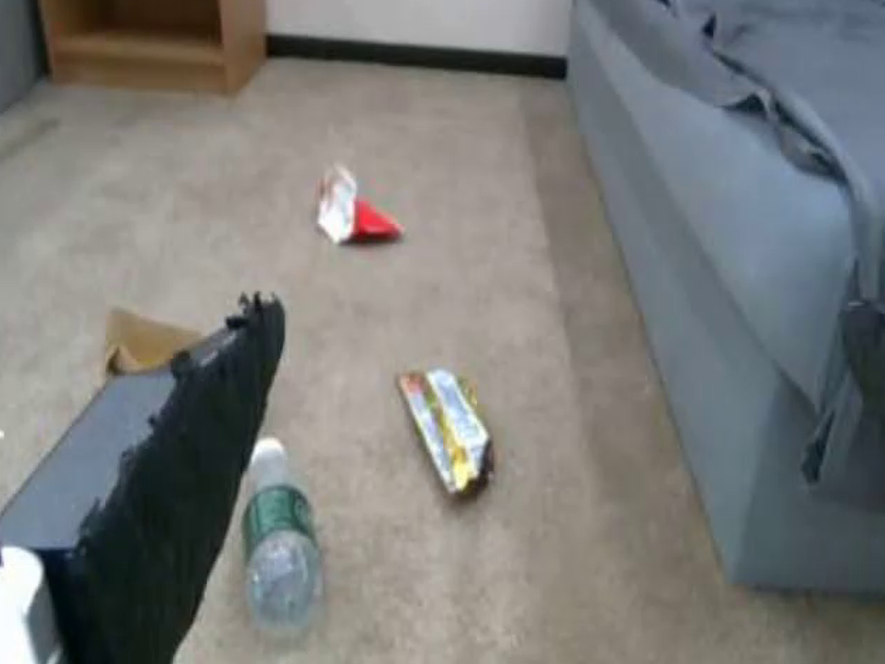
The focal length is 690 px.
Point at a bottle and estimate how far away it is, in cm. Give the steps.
Location: (283, 554)
Opposite edges: (244, 539), (314, 534)
Span in the image = sqrt((314 - 244)**2 + (539 - 534)**2) = 70 px
True span ~ 5.4 cm
Depth = focal length * true span / span in the image = 690 * 5.4 / 70 = 53.2 cm
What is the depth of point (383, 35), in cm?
186.1
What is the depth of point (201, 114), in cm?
147.1
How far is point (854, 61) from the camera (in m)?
0.722
